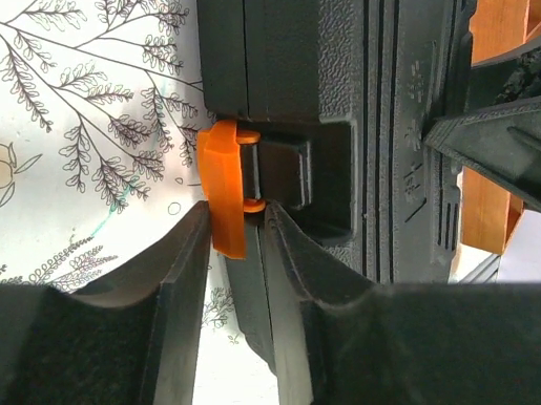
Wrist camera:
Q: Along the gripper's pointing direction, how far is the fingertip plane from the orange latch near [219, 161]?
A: 9 mm
